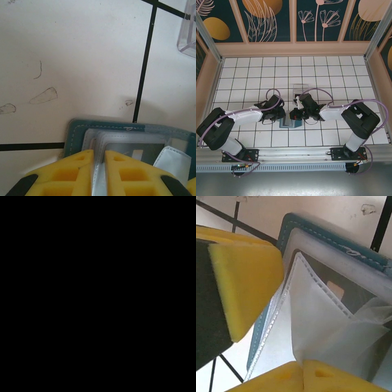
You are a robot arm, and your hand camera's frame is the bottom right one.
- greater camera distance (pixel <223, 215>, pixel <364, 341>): Pixel <223, 215>
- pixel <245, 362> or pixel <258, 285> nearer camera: Pixel <258, 285>
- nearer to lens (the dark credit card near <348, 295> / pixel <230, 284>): Pixel <230, 284>
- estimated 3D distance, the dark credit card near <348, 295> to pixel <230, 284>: 2 inches
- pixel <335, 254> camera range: 4 inches
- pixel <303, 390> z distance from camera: 3 inches
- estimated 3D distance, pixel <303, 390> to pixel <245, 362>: 5 inches
